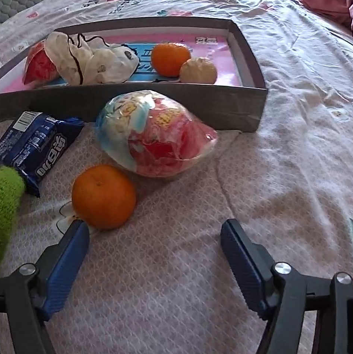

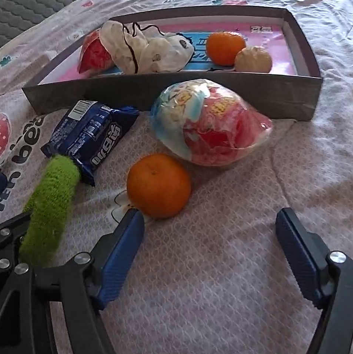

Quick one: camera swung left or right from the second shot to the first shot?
right

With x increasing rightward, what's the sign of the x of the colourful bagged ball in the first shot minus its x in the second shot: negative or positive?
negative

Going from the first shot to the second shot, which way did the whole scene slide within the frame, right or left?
right

